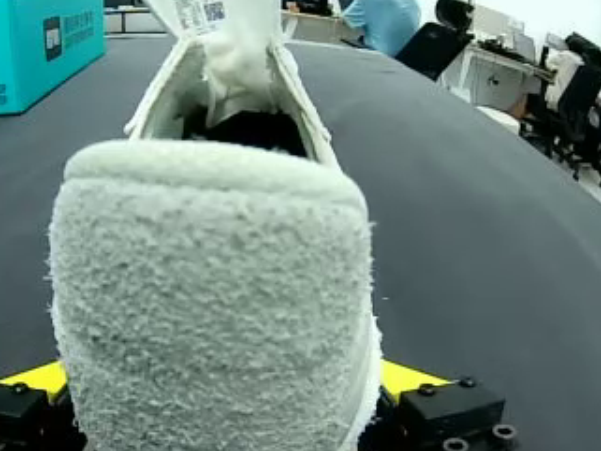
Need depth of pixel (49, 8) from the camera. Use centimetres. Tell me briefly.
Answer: The estimated depth of pixel (49, 8) from the camera is 35.9 cm.
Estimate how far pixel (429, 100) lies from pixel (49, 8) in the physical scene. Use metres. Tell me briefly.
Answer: Straight-line distance, pixel (49, 8) to pixel (429, 100): 0.568 m.
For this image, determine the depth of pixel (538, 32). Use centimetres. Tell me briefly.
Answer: Measured from the camera, pixel (538, 32) is 319.4 cm away.
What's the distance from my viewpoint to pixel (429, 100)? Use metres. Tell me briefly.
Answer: The range from the camera to pixel (429, 100) is 0.595 m.
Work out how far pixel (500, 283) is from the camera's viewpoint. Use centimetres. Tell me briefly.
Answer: The z-distance from the camera to pixel (500, 283) is 22.3 cm.
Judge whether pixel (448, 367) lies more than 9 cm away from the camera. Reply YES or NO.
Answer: YES
